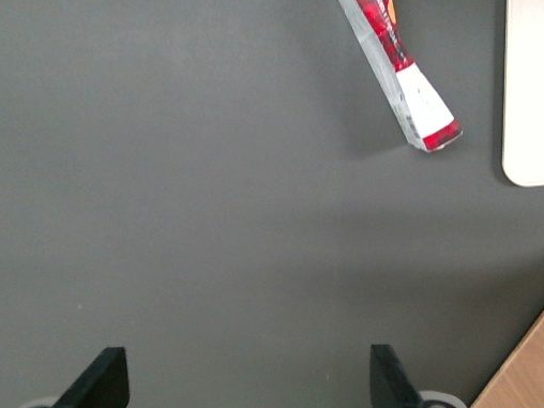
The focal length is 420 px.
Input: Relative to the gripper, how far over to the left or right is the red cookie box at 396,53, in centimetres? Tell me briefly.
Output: 13 centimetres to the right, roughly.
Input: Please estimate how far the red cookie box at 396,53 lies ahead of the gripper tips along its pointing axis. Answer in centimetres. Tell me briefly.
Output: Roughly 28 centimetres ahead of the tips.
